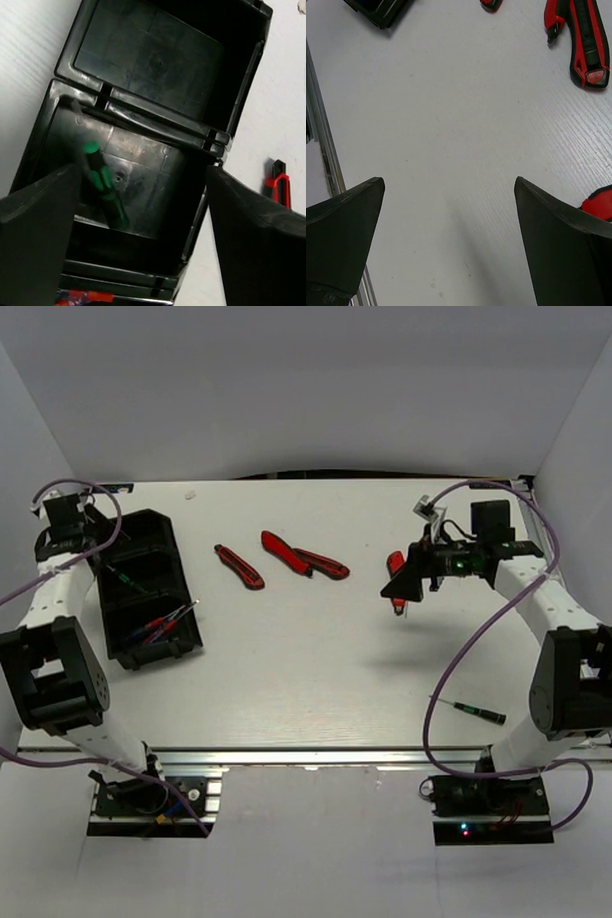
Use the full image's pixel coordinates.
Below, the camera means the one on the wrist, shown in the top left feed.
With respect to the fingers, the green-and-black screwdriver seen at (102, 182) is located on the left.
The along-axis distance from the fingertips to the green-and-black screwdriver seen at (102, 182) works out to 4 cm.
